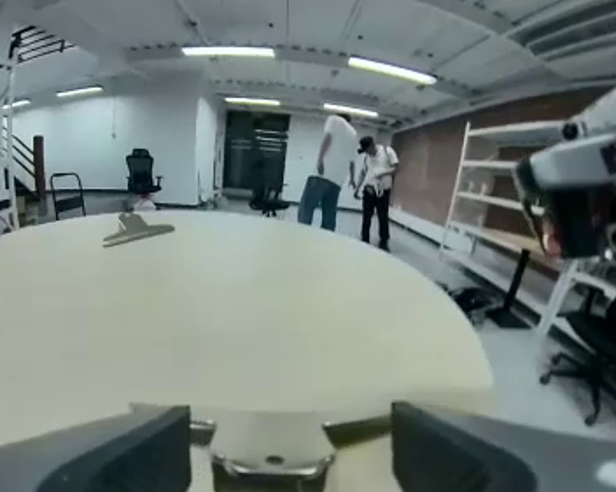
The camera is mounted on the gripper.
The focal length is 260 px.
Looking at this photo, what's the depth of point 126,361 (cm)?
The depth is 18.1 centimetres.
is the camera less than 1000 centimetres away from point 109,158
yes
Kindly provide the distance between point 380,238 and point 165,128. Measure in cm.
They're about 446.3 centimetres apart.
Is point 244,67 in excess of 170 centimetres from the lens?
yes
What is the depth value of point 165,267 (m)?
Its depth is about 0.380 metres.
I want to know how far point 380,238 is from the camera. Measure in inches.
It's roughly 154.9 inches from the lens.
